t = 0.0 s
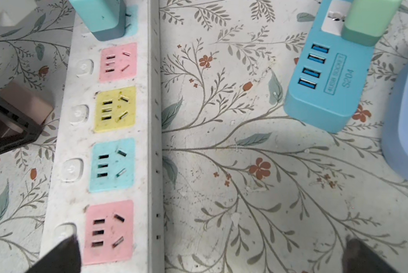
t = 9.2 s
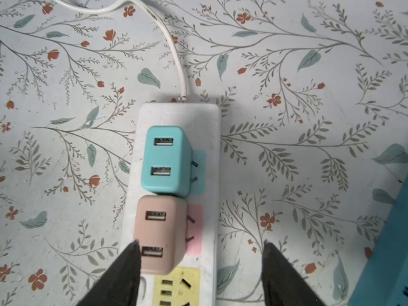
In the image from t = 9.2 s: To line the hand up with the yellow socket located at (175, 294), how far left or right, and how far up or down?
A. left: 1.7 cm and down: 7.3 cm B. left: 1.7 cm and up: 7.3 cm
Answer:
A.
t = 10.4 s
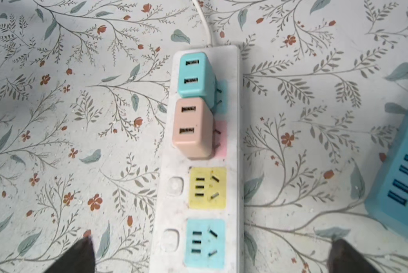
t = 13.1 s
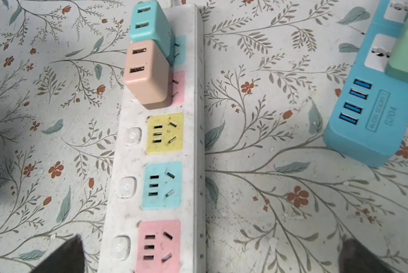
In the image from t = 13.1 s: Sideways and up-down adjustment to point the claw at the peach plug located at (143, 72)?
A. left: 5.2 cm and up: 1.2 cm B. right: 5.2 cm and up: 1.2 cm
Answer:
A.
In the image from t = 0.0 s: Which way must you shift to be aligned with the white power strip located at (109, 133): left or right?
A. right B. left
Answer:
B.
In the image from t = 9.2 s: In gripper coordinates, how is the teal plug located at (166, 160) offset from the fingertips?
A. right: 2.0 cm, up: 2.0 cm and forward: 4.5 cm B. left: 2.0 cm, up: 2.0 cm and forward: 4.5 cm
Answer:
B.
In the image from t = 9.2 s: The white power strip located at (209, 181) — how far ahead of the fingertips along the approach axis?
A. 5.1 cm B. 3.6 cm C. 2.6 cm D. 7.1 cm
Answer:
D.
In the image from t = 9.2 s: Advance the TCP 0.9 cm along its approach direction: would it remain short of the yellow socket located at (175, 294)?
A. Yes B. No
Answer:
A.
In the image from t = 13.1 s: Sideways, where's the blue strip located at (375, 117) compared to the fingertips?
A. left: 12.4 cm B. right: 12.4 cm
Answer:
B.
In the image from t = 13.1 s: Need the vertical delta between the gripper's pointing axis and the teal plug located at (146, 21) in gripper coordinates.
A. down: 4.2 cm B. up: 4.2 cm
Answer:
B.
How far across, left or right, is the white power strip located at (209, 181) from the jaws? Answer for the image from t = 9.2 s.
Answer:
right: 0.9 cm
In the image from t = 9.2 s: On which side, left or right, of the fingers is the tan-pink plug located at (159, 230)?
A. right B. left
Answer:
B.
